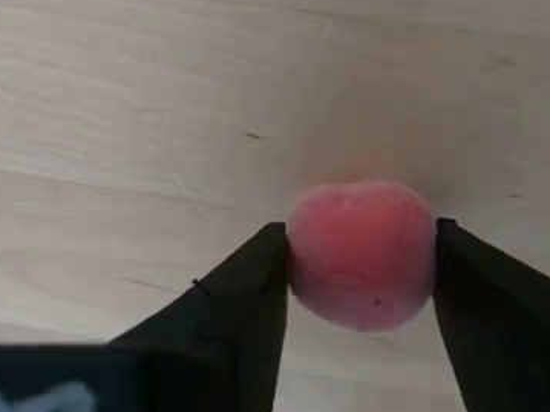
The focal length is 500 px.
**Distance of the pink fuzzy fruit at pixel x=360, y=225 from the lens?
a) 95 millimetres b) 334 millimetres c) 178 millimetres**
a

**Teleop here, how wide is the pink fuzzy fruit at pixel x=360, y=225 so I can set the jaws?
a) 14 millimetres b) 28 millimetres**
b

